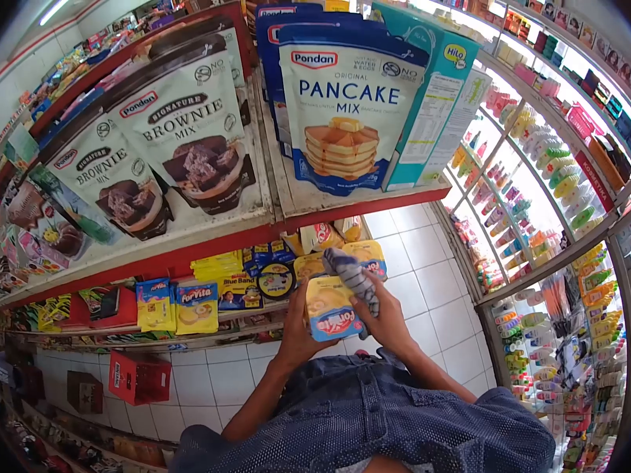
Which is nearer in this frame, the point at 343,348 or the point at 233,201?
the point at 233,201

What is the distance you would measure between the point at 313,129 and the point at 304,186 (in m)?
0.09

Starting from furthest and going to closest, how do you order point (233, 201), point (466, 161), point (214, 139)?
point (466, 161), point (233, 201), point (214, 139)

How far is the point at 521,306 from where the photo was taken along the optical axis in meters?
1.10

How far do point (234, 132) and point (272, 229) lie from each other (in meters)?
0.12

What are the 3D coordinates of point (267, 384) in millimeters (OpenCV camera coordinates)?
(-87, 269, 375)

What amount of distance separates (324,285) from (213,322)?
1.178 feet

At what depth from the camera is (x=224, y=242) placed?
11.15 inches

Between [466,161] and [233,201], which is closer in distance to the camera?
[233,201]

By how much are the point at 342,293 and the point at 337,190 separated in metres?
0.22

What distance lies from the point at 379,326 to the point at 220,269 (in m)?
0.43

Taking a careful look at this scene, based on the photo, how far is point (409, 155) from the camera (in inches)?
8.99

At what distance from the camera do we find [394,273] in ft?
5.15

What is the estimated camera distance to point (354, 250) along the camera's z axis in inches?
24.73

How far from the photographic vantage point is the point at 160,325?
0.56 m

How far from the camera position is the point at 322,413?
0.24 meters

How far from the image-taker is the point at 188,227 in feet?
0.84

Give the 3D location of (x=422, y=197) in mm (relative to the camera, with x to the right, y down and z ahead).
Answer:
(136, -49, 284)

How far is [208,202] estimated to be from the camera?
25.2 centimetres

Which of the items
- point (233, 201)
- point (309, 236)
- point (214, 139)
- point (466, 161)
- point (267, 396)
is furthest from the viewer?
point (466, 161)

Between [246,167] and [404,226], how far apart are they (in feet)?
5.26

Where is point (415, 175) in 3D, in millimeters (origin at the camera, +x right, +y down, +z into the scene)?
(119, -72, 263)

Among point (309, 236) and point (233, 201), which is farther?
point (309, 236)
